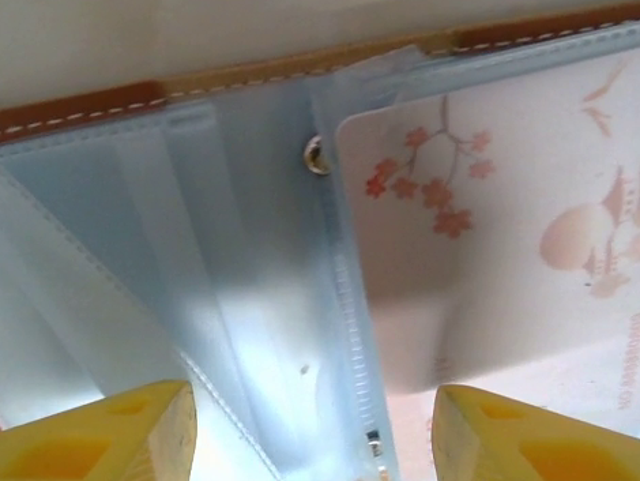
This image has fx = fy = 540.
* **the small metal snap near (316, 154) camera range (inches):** 3.2
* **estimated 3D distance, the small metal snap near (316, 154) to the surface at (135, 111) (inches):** 1.1
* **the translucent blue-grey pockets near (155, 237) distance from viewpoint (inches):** 3.4
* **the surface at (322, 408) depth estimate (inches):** 4.3
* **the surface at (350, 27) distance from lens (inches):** 3.0
